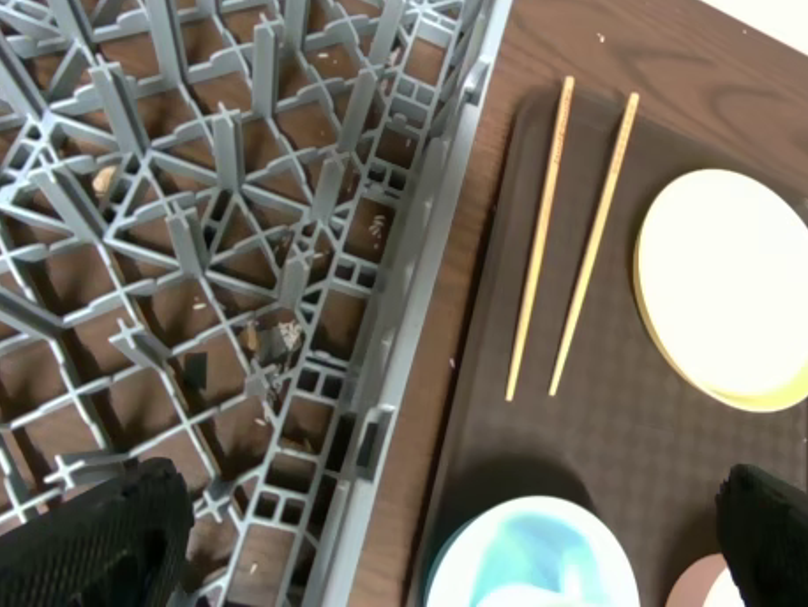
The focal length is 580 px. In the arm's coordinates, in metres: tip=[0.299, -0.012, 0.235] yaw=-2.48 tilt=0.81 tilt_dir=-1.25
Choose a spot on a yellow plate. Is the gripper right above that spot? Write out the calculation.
Yellow plate: at (736, 297)
Where the gripper would land: (301, 472)
Offset right in the image ≈ 0.314 m
Offset up in the image ≈ 0.131 m
Image right, in the arm's axes = (cos(yaw), sin(yaw)) = (cos(-2.48), sin(-2.48)) = (-0.789, -0.614)
Image up, in the arm's axes = (-sin(yaw), cos(yaw)) = (0.614, -0.789)
Move = offset right * image right + offset up * image up = 0.314 * (-0.789, -0.614) + 0.131 * (0.614, -0.789) = (-0.167, -0.296) m
Target = tip + move = (0.299, -0.012) + (-0.167, -0.296) = (0.132, -0.308) m
Length of the move = sqrt((-0.167)^2 + (-0.296)^2) = 0.340 m
Lined up (within 0.02 m)? 0.340 >= 0.02, so no
